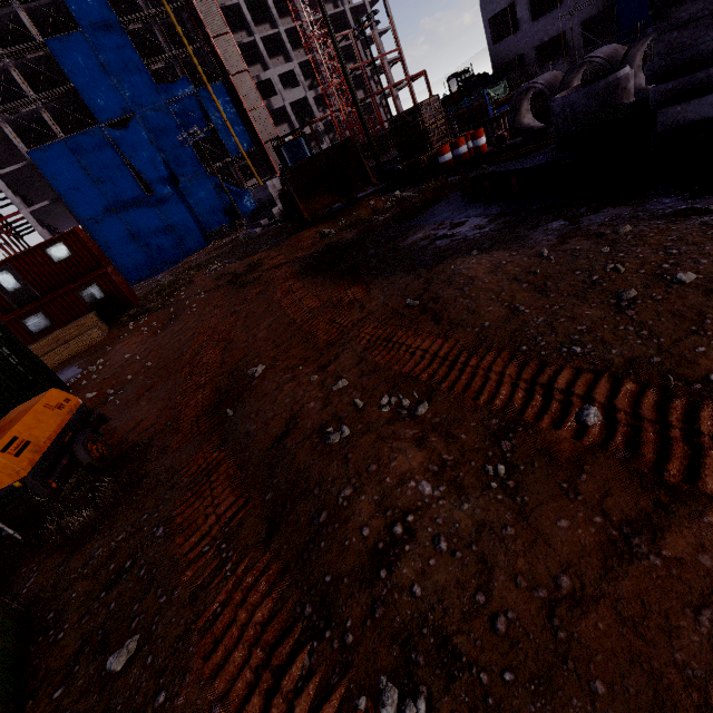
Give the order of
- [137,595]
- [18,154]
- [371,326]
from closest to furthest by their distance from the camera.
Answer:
1. [137,595]
2. [371,326]
3. [18,154]

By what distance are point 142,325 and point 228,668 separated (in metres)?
16.2

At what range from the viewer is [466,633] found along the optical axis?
1856 millimetres

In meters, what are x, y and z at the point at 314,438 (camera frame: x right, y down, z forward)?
(-0.41, 0.80, 3.50)

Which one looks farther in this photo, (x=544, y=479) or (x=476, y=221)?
(x=476, y=221)

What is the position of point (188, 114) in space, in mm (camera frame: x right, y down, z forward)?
(-21091, -30480, 44844)

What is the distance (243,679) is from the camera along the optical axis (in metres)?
2.08

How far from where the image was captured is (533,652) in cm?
172

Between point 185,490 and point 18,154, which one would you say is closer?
point 185,490

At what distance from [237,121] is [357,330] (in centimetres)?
5440

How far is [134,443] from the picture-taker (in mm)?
5863

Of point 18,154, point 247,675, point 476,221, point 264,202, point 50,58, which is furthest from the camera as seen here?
point 18,154

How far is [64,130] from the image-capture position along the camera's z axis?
141 feet

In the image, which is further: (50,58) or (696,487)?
(50,58)

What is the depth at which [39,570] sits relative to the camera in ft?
12.6

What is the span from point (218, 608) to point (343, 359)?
3.04 meters

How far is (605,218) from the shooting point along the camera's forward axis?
16.7ft

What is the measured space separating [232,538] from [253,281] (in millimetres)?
10374

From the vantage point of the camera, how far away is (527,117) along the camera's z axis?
13211 millimetres

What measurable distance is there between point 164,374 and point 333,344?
5.11 m

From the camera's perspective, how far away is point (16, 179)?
42125 mm

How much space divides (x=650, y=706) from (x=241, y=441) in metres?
3.78

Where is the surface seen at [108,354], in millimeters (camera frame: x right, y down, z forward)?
(-8414, -57, 12102)
